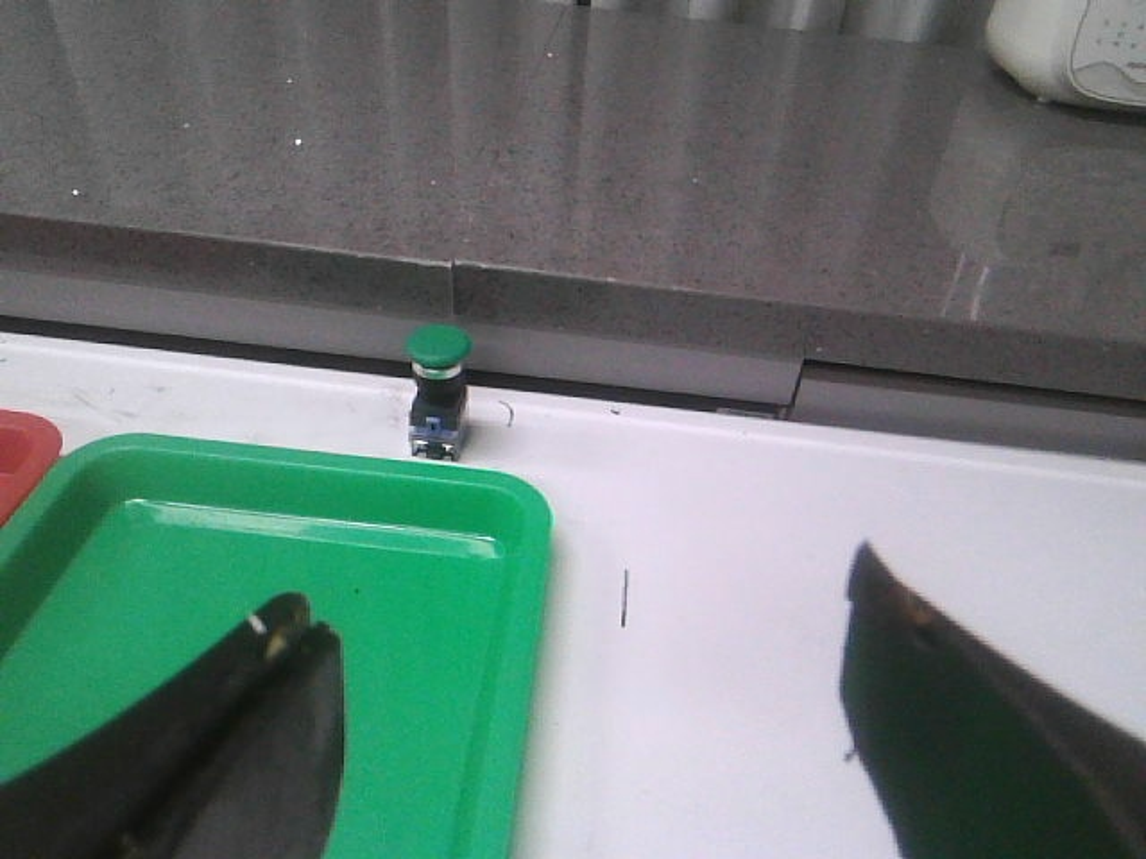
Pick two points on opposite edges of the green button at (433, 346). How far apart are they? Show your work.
Physical span ≈ 3.5 cm
Opposite edges: (407, 346), (470, 346)
Span in pixels = 470 − 407 = 63 px
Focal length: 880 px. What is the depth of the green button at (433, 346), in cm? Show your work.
Distance = focal length × physical span / span in pixels = 880 × 3.5 / 63 = 48.9 cm
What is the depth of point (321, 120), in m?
0.697
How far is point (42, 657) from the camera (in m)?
0.403
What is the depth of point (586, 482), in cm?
52.9
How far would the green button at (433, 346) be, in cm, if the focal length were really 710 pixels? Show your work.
Distance = focal length × physical span / span in pixels = 710 × 3.5 / 63 = 39.4 cm
